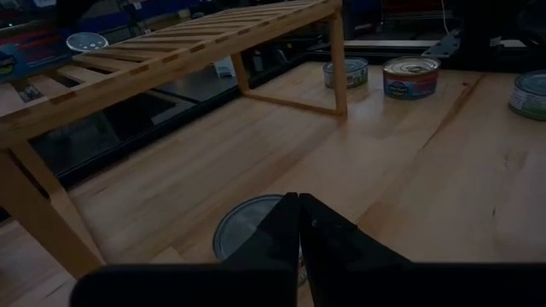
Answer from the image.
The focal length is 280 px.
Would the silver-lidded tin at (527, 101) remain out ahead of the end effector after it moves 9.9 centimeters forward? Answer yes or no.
Yes
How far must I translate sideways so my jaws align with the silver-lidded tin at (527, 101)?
297 millimeters to the right
